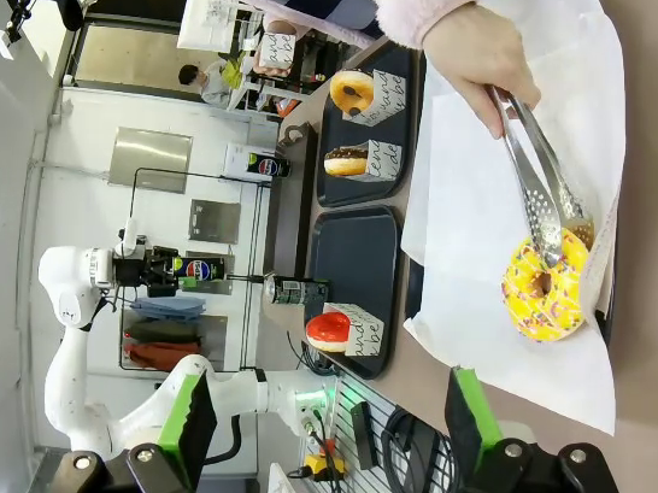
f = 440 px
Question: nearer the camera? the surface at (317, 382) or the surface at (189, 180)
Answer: The surface at (317, 382)

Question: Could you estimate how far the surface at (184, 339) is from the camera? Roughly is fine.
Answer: 3112 mm

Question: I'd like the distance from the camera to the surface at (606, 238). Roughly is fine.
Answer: 287 mm

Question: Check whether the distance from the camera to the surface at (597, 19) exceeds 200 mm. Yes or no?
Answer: Yes

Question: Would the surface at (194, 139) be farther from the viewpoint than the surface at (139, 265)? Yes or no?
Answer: Yes

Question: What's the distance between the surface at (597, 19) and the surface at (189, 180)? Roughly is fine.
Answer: 3094 mm

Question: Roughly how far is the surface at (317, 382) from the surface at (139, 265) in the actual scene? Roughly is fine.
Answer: 543 mm

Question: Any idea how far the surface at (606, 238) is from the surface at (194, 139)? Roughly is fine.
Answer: 3165 mm

